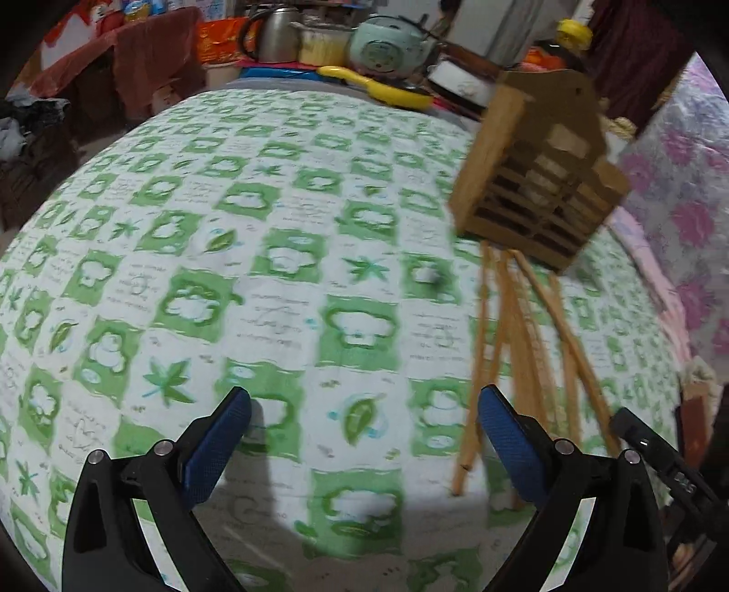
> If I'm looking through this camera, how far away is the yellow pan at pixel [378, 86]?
About 45.3 cm
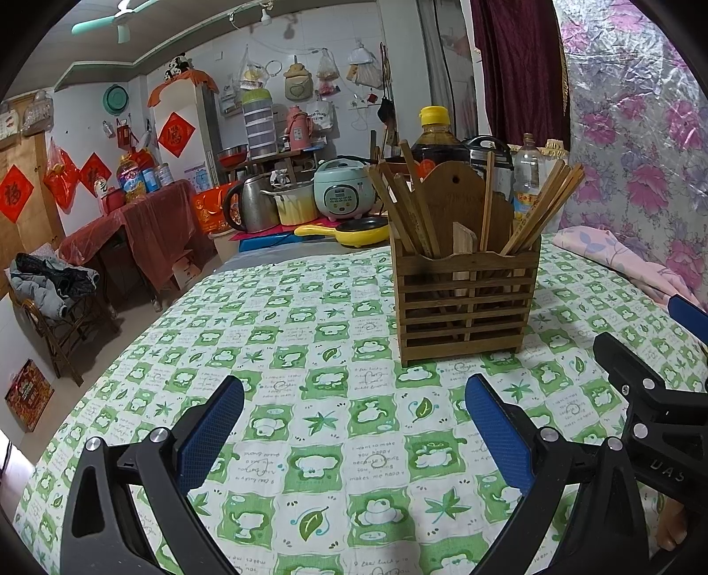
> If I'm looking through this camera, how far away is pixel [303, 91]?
About 176.5 cm
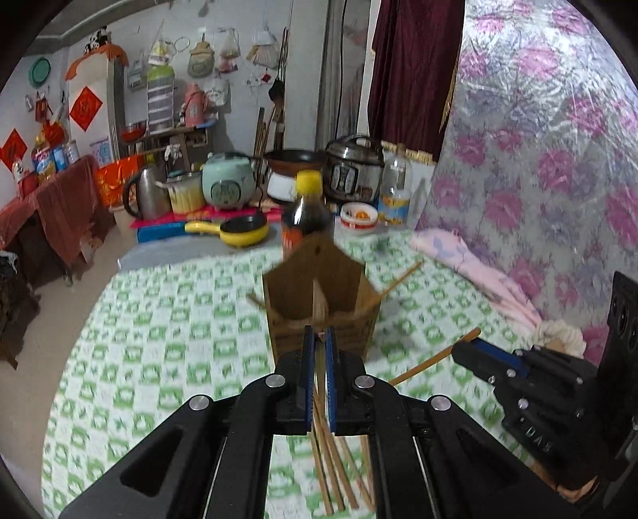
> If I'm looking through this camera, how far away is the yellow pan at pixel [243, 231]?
About 67.2 cm
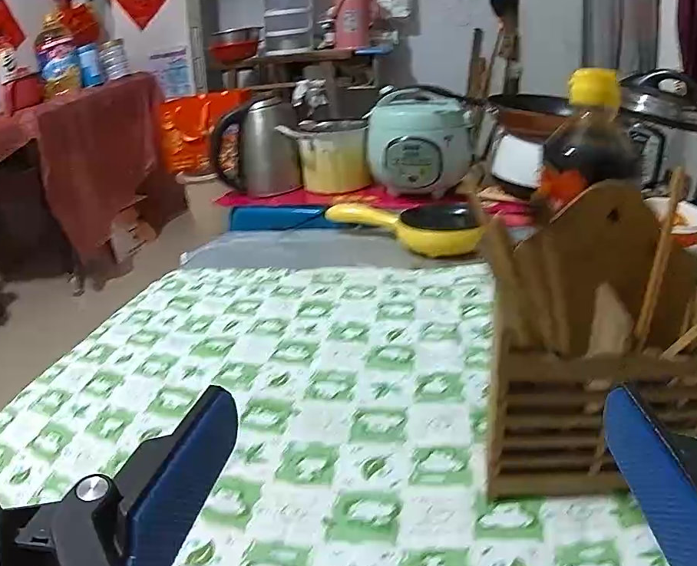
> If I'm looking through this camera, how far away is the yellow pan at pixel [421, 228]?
About 68.1 cm
